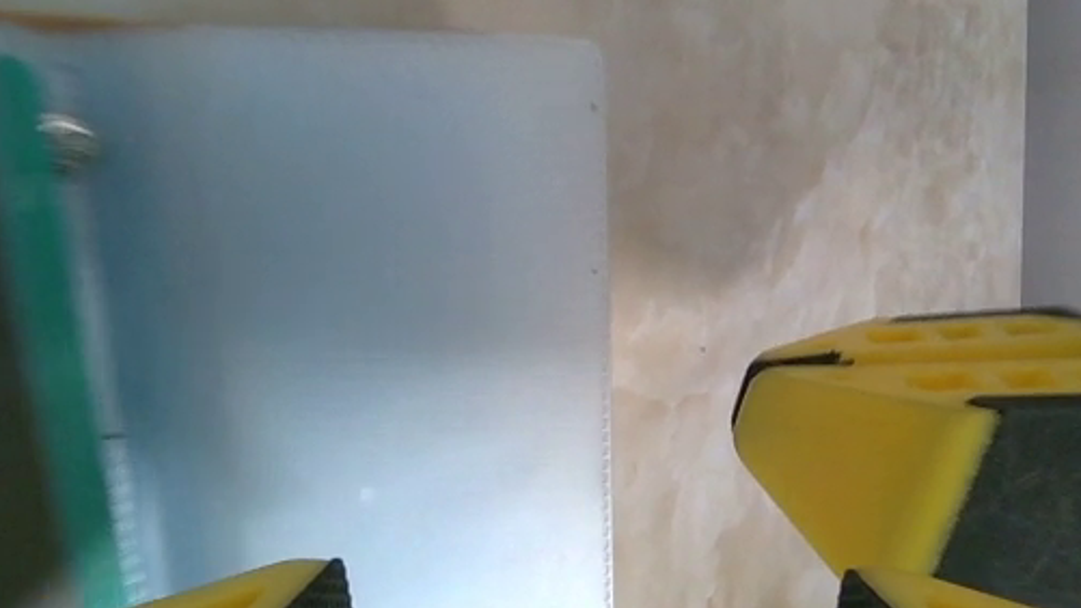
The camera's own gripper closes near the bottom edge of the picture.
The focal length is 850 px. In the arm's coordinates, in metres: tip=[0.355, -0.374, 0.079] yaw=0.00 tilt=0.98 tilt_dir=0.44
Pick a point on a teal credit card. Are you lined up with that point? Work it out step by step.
Teal credit card: at (14, 535)
Going straight down, the gripper lands at: (376, 530)
Gap right in the picture ~ -0.039 m
Gap up in the picture ~ 0.008 m
Picture right, in the arm's axes = (cos(yaw), sin(yaw)) = (cos(0.00), sin(0.00)) = (1.000, 0.000)
Picture up, in the arm's axes = (-sin(yaw), cos(yaw)) = (0.000, 1.000)
Move = gap right * picture right + gap up * picture up = -0.039 * (1.000, 0.000) + 0.008 * (0.000, 1.000) = (-0.039, 0.008) m
Target = tip + move = (0.355, -0.374) + (-0.039, 0.008) = (0.316, -0.366) m
Length of the move = sqrt((-0.039)**2 + 0.008**2) = 0.040 m
Lined up (within 0.02 m)? 0.040 >= 0.02, so no
